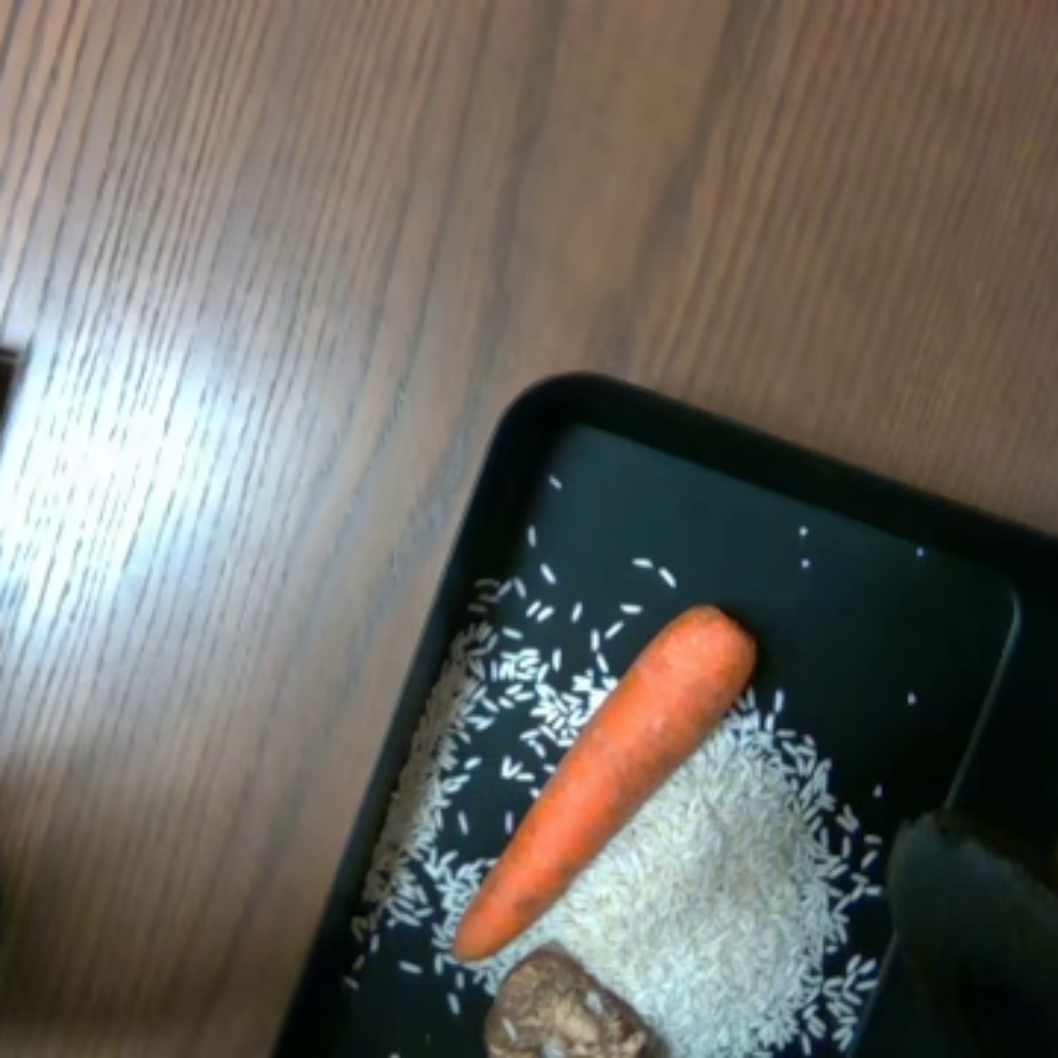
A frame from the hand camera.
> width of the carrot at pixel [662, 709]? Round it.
~3 centimetres
